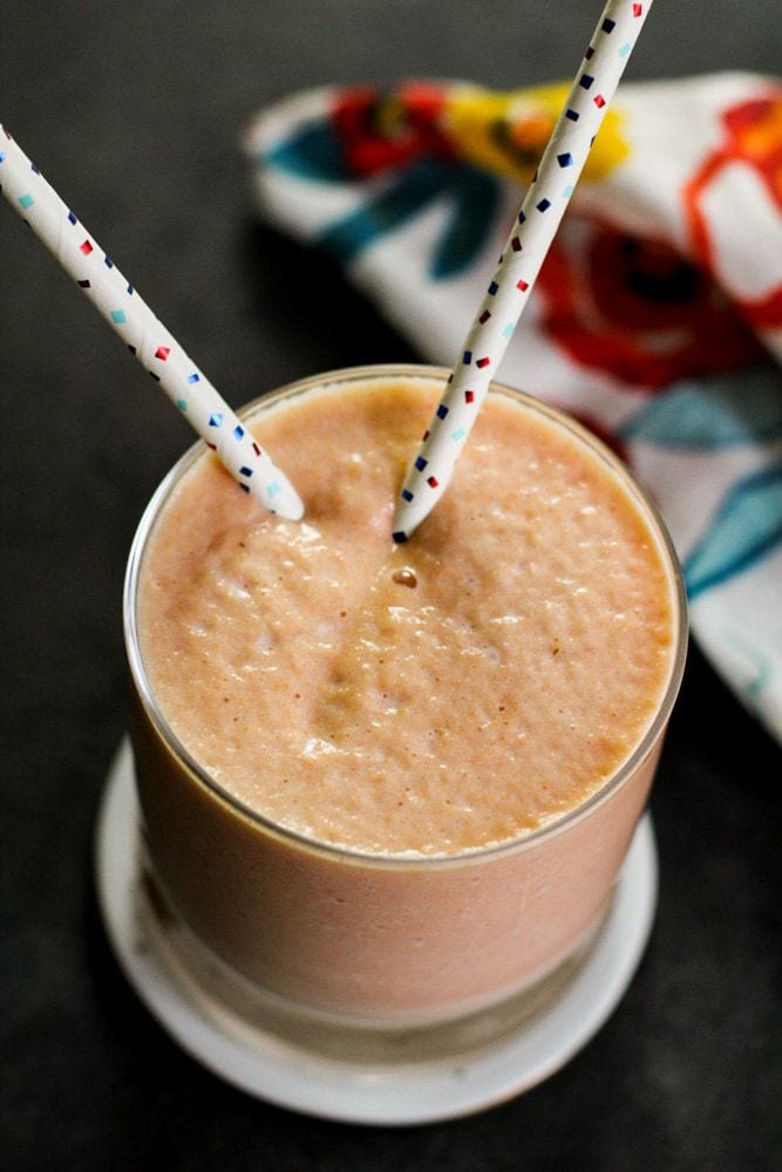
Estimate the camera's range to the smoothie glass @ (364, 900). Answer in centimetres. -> 35.7 centimetres.
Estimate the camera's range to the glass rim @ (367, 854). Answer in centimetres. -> 34.7 centimetres.
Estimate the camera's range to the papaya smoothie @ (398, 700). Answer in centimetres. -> 36.3 centimetres.
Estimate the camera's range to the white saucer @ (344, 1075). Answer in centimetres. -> 42.8 centimetres.
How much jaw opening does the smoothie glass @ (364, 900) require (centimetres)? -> 7.8 centimetres.
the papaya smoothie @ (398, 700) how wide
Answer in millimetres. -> 84 millimetres.
